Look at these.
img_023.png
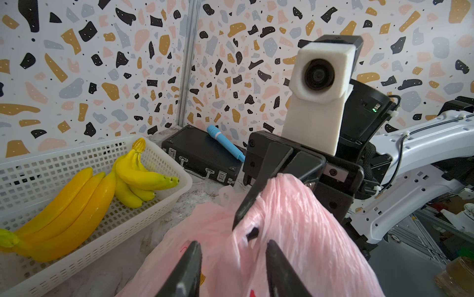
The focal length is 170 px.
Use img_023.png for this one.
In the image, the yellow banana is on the left.
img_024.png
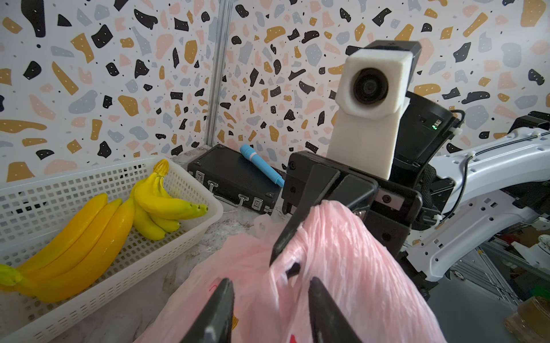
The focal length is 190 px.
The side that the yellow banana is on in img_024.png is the left.
